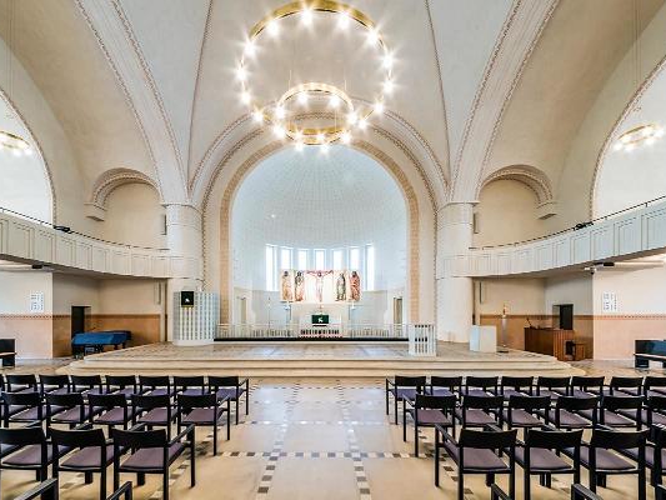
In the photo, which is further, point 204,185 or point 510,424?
point 204,185

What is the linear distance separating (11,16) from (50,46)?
1.05 m

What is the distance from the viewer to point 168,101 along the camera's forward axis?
13.6 m

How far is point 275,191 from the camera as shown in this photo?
2022 cm

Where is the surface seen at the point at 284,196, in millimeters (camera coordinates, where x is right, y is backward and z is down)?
(-2437, -20567, -2643)

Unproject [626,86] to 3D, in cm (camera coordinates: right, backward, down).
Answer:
(871, -1266, -485)

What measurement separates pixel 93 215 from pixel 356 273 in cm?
1106

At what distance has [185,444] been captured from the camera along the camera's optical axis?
14.1 ft

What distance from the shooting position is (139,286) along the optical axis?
53.6 feet

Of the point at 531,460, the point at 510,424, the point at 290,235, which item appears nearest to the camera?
the point at 531,460

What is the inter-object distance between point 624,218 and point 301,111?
11.8 meters

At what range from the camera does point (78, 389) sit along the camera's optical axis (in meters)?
7.90

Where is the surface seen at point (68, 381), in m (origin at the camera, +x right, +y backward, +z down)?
(-4.04, -6.19, 2.01)

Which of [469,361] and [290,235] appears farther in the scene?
[290,235]

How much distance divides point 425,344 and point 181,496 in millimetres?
8434

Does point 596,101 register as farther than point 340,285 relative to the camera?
No

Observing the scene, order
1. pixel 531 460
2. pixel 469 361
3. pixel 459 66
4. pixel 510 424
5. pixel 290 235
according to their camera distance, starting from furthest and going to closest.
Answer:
pixel 290 235 → pixel 459 66 → pixel 469 361 → pixel 510 424 → pixel 531 460

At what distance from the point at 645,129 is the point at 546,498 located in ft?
34.8

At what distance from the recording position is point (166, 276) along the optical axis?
50.4ft

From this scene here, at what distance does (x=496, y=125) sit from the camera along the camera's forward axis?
1410 centimetres

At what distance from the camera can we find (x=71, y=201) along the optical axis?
1477 centimetres

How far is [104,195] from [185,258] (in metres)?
4.38

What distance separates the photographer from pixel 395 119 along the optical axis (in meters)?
16.0
